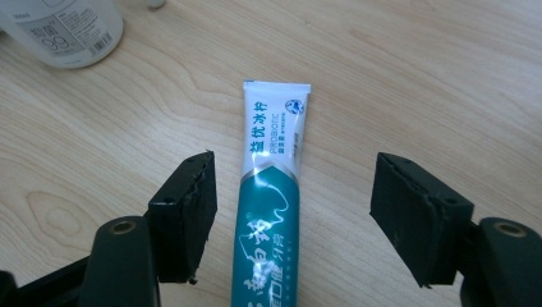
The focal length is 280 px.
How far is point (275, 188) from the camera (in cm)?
15.2
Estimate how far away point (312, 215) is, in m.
0.166
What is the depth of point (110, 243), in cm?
6.1
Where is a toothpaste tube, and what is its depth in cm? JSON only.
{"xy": [266, 252], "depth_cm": 13.8}
